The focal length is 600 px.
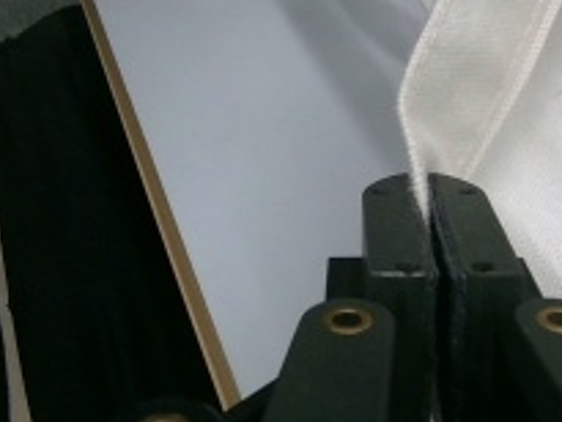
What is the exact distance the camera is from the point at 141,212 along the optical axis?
29.1 cm

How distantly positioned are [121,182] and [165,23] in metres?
0.088

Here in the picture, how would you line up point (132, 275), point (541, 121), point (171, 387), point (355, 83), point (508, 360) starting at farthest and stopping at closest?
point (132, 275), point (171, 387), point (355, 83), point (541, 121), point (508, 360)

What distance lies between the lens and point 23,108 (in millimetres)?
333

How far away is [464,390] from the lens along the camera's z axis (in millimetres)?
77

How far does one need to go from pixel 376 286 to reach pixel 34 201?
0.833ft

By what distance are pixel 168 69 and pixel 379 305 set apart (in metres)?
0.179

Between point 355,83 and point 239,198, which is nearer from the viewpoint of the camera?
point 239,198

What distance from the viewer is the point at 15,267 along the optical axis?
279 mm

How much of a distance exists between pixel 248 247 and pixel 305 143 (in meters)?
0.044

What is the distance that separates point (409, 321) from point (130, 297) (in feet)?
0.679

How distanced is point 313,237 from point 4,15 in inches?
46.24

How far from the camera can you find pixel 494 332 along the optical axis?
7.5cm

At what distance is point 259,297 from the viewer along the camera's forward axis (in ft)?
0.596

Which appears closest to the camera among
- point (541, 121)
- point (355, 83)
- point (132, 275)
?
point (541, 121)

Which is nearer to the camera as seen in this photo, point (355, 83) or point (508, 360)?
point (508, 360)

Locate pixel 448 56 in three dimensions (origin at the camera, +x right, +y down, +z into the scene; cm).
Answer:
(3.5, -3.2, 12.0)

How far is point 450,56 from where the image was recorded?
0.394 feet

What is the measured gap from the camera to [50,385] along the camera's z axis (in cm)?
25.0

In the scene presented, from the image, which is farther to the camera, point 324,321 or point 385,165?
point 385,165

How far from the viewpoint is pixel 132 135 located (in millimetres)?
224

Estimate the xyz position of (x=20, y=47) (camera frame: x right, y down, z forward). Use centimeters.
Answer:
(-15.1, -9.6, 36.9)

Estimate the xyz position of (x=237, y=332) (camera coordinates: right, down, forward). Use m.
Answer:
(-0.012, 0.035, 0.177)
